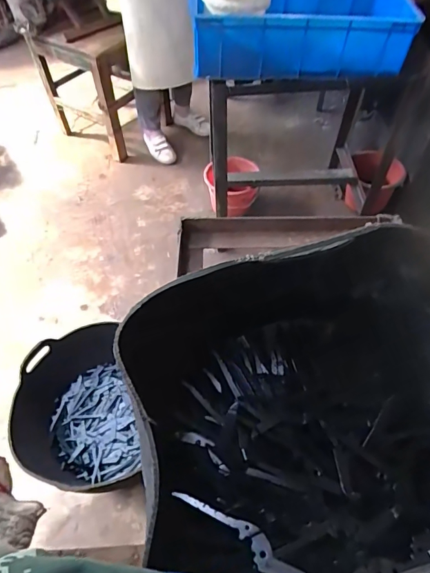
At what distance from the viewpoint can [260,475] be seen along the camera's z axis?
1.462 ft

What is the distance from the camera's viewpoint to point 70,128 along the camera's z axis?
2.117 meters

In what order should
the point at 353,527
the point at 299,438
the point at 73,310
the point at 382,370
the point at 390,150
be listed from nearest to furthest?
the point at 353,527 < the point at 299,438 < the point at 382,370 < the point at 390,150 < the point at 73,310

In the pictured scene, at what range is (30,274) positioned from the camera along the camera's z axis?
1.620 meters

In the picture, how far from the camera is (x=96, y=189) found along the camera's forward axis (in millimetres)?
1974

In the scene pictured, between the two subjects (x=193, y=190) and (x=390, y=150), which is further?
(x=193, y=190)

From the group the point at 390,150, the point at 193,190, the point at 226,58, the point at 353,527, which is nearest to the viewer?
the point at 353,527

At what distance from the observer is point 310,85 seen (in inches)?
40.97

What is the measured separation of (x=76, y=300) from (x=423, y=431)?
1.226m

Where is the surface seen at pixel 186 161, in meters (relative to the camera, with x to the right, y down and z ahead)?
(-0.145, -0.625, 2.074)

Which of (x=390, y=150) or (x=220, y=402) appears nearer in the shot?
(x=220, y=402)

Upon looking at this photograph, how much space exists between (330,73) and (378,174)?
466 millimetres

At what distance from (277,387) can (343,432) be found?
8.5 cm

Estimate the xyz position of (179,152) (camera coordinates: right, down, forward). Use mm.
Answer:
(-179, -671, 2076)

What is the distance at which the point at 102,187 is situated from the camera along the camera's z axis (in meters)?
1.996

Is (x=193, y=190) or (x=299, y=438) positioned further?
(x=193, y=190)

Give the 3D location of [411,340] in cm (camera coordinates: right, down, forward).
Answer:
(23.3, 6.5, 50.4)

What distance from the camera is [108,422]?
111.8 centimetres

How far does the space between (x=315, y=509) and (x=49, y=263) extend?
4.737 feet

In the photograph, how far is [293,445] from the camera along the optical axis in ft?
1.492

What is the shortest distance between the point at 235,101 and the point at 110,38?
25.36 inches

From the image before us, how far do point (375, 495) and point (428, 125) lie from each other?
52.62 inches

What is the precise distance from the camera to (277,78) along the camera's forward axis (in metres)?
1.023
